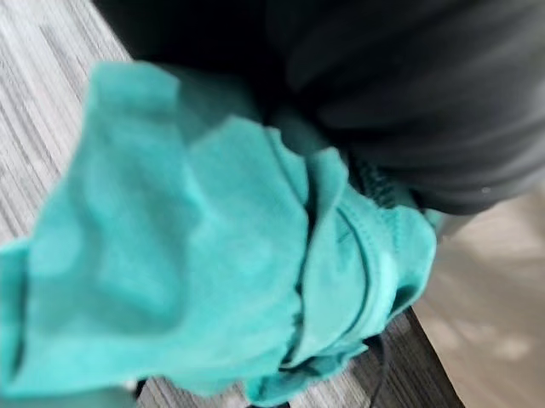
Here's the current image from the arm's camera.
How far is the point at (506, 193) from me, looking through this camera? (Unit: inches)
Answer: Approx. 3 inches.
how far is the teal cloth near (186, 256) from the point at (506, 193) in real life
(Unit: inches)
Answer: Approx. 4 inches.
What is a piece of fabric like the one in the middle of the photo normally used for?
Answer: Fabric like this is normally used for clothing or for covering and wiping things.
I'm wondering how far the point at (230, 297) is from the point at (215, 200). (Unit: inches)
Answer: Approx. 1 inch.
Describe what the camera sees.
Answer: A bunched-up piece of teal fabric fills much of the view, with a large black shape above it. Beneath is a grey, streaky surface, and a plain beige area shows at the lower right. The picture is rather blurry.
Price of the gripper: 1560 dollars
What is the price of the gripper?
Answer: The gripper's price is 1560 dollars.
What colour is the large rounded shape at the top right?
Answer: It is black.
